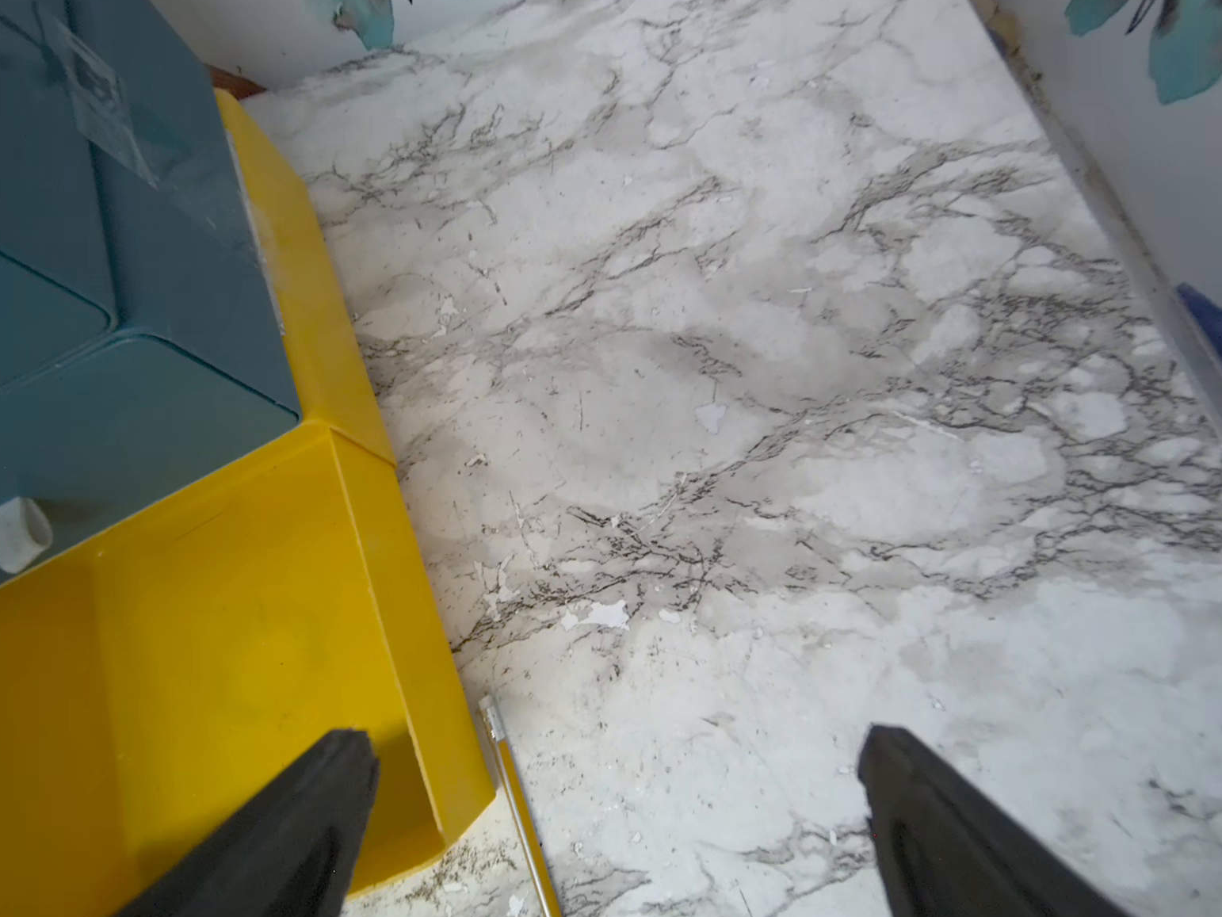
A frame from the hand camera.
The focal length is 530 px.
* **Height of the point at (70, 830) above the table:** 2.7 centimeters
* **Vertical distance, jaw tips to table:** 16.1 centimeters
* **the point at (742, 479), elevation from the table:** 0.0 centimeters
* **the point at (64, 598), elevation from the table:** 2.3 centimeters
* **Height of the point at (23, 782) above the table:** 4.5 centimeters
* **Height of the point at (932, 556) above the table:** 0.0 centimeters
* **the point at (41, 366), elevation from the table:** 15.5 centimeters
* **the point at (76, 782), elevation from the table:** 2.3 centimeters
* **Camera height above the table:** 26.5 centimeters
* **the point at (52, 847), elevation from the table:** 3.5 centimeters
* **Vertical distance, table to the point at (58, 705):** 2.8 centimeters
